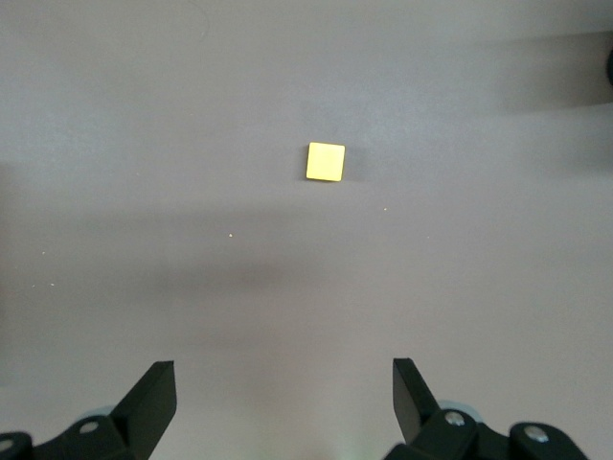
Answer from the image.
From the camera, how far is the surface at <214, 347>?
63.0 centimetres
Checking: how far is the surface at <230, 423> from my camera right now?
65.7 centimetres
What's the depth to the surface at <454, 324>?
60.8 centimetres
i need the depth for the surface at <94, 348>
63.8 centimetres
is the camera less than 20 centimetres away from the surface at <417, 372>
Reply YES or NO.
YES
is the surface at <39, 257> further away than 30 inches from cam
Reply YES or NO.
NO
